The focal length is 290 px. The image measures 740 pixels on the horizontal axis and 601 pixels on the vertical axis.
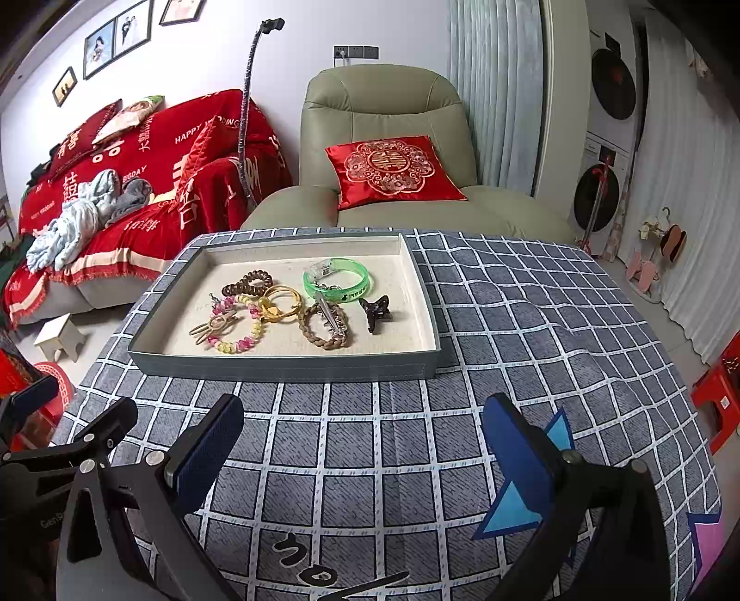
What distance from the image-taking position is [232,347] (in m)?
0.25

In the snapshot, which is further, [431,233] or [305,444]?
[431,233]

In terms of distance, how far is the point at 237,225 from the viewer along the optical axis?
80.5 centimetres

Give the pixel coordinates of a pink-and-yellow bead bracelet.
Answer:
[235, 324]

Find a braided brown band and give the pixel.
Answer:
[324, 331]

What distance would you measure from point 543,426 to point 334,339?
0.20 meters

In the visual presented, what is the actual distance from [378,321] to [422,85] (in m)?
1.26

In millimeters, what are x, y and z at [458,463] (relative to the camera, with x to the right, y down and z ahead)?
(67, 103, 172)

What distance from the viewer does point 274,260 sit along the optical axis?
37.6 centimetres

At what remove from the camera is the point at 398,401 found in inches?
8.42

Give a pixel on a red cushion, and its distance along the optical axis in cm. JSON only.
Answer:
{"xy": [390, 169], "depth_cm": 83.9}

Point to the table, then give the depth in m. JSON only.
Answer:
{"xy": [532, 324], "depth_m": 0.273}

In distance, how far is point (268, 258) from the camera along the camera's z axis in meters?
0.38

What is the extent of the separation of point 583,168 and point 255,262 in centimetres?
172.7

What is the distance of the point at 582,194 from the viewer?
114.4 centimetres

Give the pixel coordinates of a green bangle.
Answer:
[336,279]

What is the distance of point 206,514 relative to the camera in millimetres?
138

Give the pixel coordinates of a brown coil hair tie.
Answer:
[246, 281]

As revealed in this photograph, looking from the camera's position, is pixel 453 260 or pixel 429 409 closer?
pixel 429 409

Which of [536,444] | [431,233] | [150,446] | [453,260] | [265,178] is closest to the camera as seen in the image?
[536,444]

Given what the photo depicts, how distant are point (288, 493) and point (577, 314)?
1.217 ft

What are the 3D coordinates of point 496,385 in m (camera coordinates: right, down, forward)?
(0.116, 0.060, 0.221)

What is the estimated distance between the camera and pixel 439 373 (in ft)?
0.77
